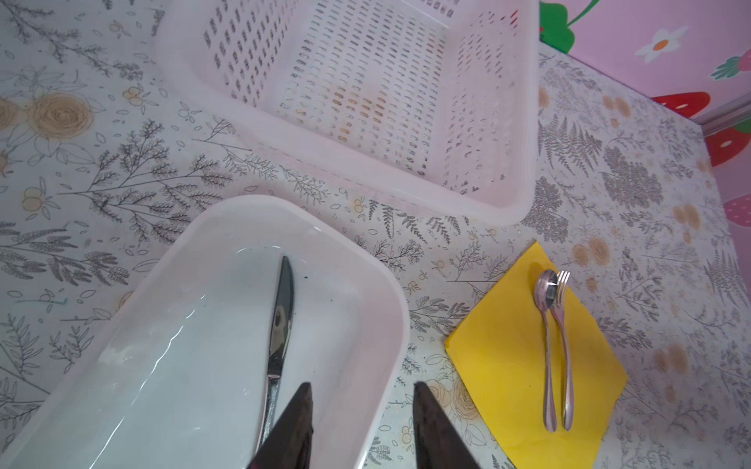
For the spoon located at (547,345) to stay on its side of the gripper but get farther away, must it move left or right in the camera's view? -> Right
To slide the spoon located at (547,345) toward the knife located at (280,317), which way should I push it, left or right, from the camera's view? -> Left
Suppose the knife located at (280,317) is slid to the left in the camera's view while the gripper stays still. Relative to the gripper, is the knife located at (280,317) moving away from it or toward it? -> Away from it
